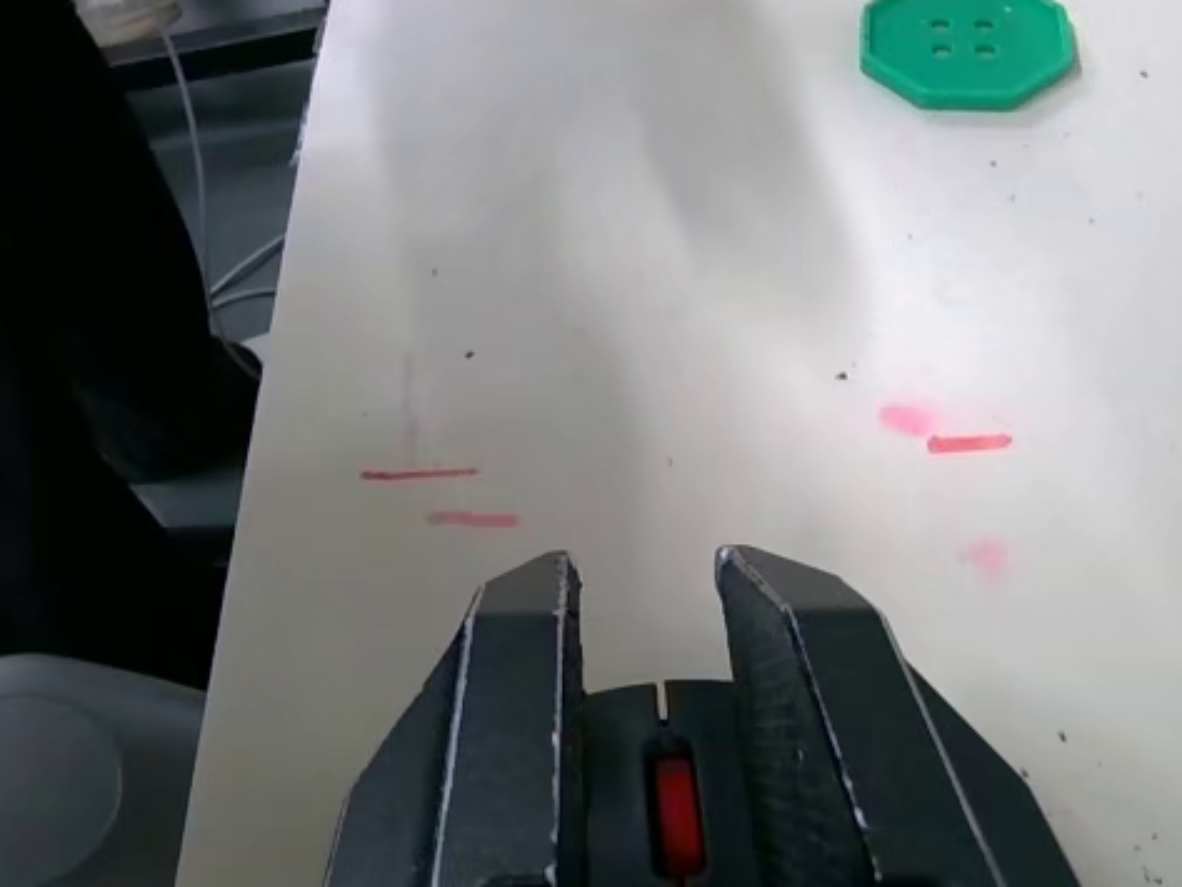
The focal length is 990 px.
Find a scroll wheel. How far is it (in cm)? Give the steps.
Location: (675, 813)
Edge pixels: (666, 749), (682, 881)
Span in pixels = sqrt((682 - 666)^2 + (881 - 749)^2) = 133 px
Actual span: about 1.2 cm
Distance from the camera = focal length * actual span / span in pixels = 990 * 1.2 / 133 = 8.9 cm
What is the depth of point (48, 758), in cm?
29.5
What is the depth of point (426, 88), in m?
0.229
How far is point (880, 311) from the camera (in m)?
0.181
